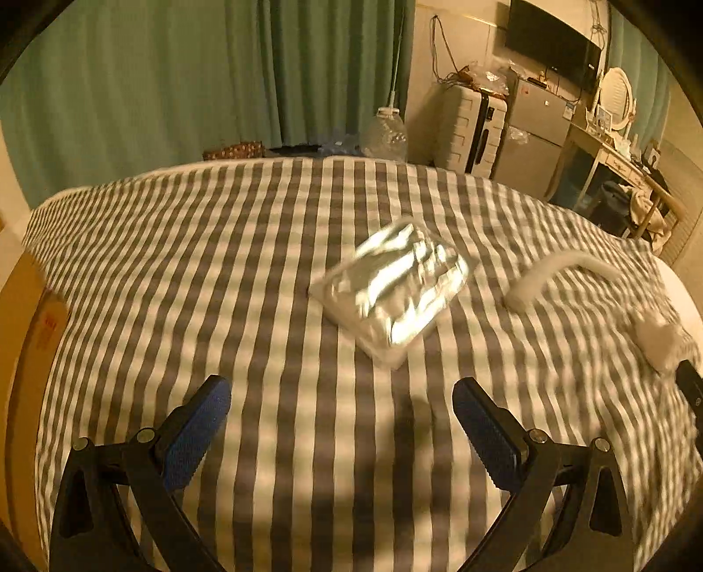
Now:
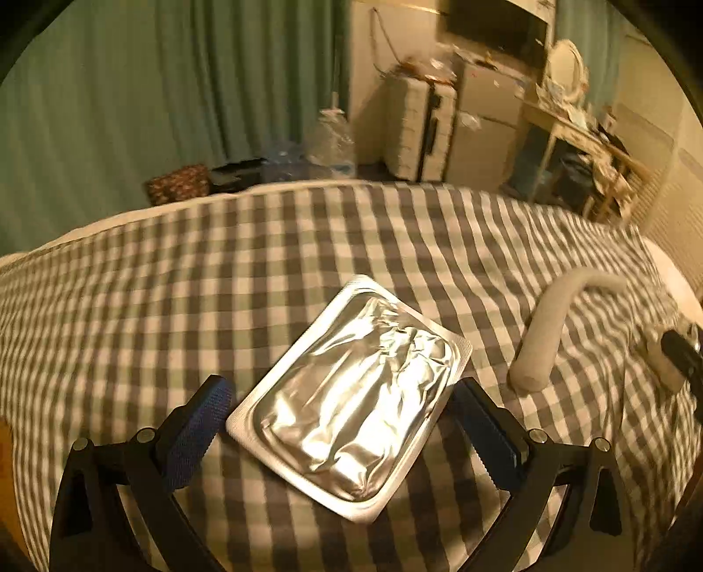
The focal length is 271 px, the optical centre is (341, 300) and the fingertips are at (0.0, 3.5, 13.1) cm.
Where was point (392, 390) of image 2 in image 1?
[417, 276]
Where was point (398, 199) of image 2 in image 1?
[436, 177]
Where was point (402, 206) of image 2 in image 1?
[438, 182]
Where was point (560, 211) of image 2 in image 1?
[570, 212]
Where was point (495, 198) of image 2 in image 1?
[511, 190]
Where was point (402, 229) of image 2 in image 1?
[437, 196]
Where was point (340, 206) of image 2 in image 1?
[397, 175]
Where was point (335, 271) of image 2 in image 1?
[388, 212]
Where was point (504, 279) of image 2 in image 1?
[508, 242]
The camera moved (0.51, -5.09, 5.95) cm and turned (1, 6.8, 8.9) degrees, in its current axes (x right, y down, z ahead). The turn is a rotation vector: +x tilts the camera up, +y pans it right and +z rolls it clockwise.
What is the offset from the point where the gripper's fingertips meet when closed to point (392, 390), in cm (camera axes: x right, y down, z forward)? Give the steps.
In image 1: (417, 276)
Lens distortion: small
With the camera's turn undone = (417, 276) rotated by (-1, -6.8, -8.9) degrees = (379, 273)
Shift in y = 273 - 390 = -117 px
Pixels from centre = 273 - 300 = -27 px
Depth = (focal length × move down - pixels from centre × move ahead) / shift = (271 × (-5.09) - (-27) × 5.95) / (-117) = (-1379.39 - (-160.65)) / (-117) = -1218.74 / (-117) = 10.4 cm
Right of the camera ≈ 2.1 cm
Down from the camera ≈ 3.6 cm
Offset = (right, down, depth) - fingertips = (2.1, 3.6, 10.4) - (0.0, 3.5, 13.1) = (2.1, 0.1, -2.7) cm
Is that point where the fingertips would close? maybe
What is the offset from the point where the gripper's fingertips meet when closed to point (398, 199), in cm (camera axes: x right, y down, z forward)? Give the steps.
In image 1: (436, 177)
Lens distortion: too large to triangulate
Depth by eye ≈ 16.6 cm
Right of the camera ≈ 3.7 cm
Down from the camera ≈ -6.7 cm
Offset = (right, down, depth) - fingertips = (3.7, -6.7, 16.6) - (0.0, 3.5, 13.1) = (3.7, -10.2, 3.5) cm
Is that point where the fingertips would close? no
